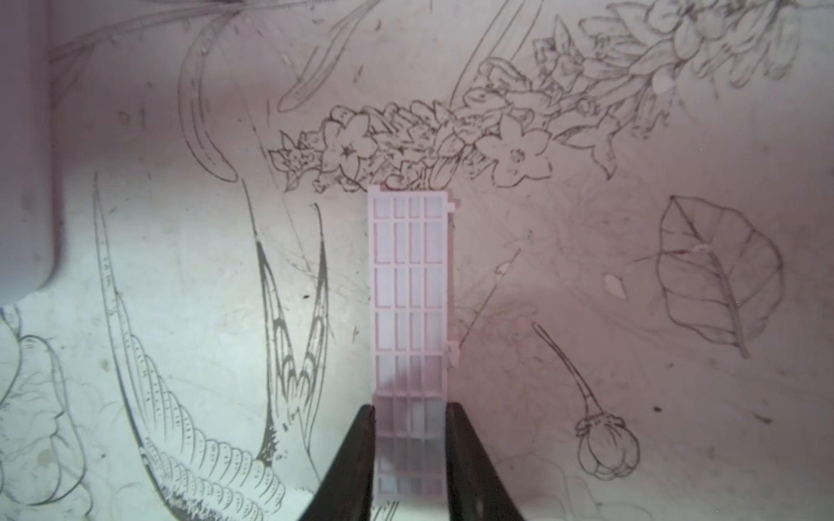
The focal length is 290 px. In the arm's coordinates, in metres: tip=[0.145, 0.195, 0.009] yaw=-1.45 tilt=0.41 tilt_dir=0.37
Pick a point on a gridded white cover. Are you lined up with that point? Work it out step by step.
Gridded white cover: at (409, 292)
Spot straight below the gripper: (412, 419)
Offset right in the picture ≈ -0.001 m
Offset up in the picture ≈ 0.039 m
Picture right, in the arm's axes = (cos(yaw), sin(yaw)) = (cos(-1.45), sin(-1.45)) = (0.121, -0.993)
Picture up, in the arm's axes = (-sin(yaw), cos(yaw)) = (0.993, 0.121)
Move = offset right * picture right + offset up * picture up = -0.001 * (0.121, -0.993) + 0.039 * (0.993, 0.121) = (0.039, 0.006) m
Target = tip + move = (0.145, 0.195) + (0.039, 0.006) = (0.184, 0.201) m
Length of the move = sqrt(0.039^2 + 0.006^2) = 0.039 m
Lined up (within 0.02 m)? 0.039 >= 0.02, so no
